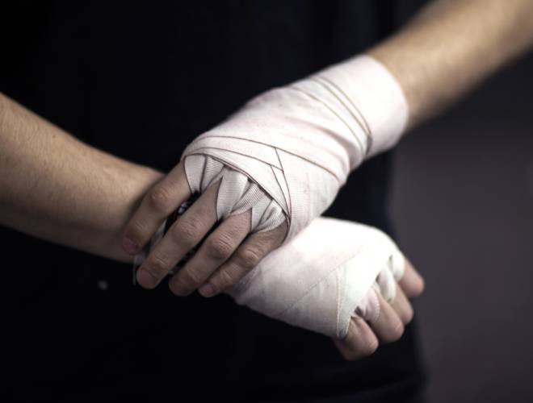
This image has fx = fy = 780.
What does the white boxing hand wrap at (298, 144) measure lengthwise (meters)? Tell me briefly.

I make the white boxing hand wrap at (298, 144) about 0.145 metres.

Does a 0.038 metres opening suffice to grasp the white boxing hand wrap at (298, 144) across its width?

no

